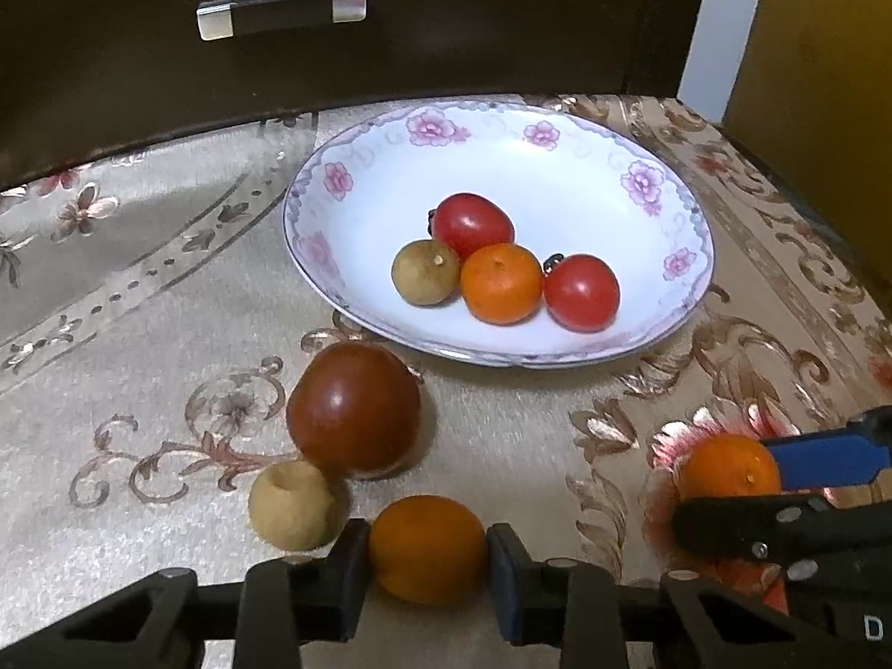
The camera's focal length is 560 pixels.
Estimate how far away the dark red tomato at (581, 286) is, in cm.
20.4
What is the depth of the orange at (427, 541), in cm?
14.4
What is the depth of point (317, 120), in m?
0.290
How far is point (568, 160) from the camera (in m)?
0.262
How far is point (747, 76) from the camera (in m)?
0.684
